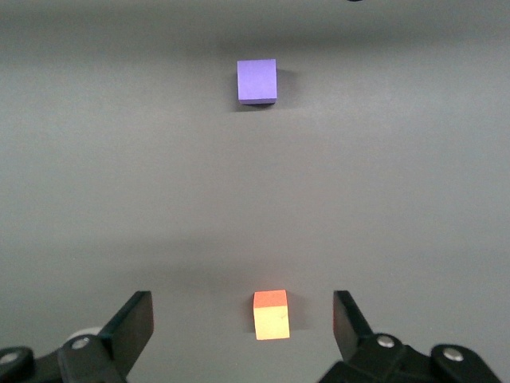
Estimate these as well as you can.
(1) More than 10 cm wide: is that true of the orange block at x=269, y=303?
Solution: no
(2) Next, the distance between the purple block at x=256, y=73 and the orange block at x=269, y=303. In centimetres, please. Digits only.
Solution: 39.2
